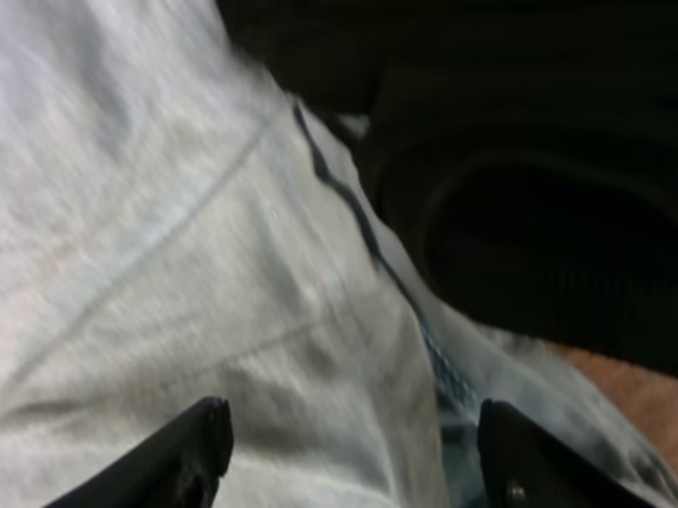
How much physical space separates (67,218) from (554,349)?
0.454 feet

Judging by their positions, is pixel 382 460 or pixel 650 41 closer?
pixel 650 41

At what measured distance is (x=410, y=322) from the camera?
0.12 m

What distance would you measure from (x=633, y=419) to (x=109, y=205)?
5.87 inches

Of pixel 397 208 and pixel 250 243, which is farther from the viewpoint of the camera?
pixel 250 243

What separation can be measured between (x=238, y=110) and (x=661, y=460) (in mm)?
138

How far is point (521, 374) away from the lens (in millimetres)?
112

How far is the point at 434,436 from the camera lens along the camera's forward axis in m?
0.12

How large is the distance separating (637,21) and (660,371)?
0.261 ft

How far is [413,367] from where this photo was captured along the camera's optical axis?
0.385 feet

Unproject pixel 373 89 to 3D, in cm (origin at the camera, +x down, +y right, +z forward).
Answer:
(-3.5, 0.8, 9.8)

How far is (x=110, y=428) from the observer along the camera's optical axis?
0.14 meters

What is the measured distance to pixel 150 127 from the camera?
12.7cm

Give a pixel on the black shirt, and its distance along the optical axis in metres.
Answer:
(613, 184), 0.096 metres

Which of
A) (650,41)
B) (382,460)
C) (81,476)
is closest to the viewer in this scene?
(650,41)

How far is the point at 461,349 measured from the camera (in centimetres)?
11.5

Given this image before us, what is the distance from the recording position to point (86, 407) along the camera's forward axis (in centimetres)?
13.7

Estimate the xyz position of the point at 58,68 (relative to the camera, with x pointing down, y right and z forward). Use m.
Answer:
(-0.053, -0.079, 0.131)
